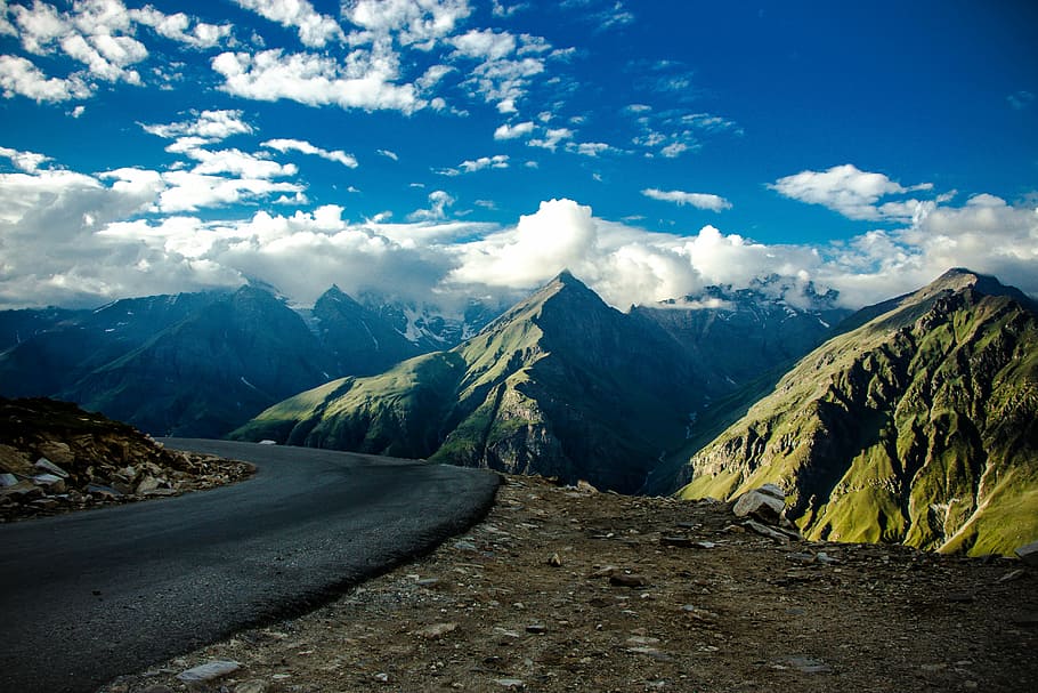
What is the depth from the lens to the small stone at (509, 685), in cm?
695.3
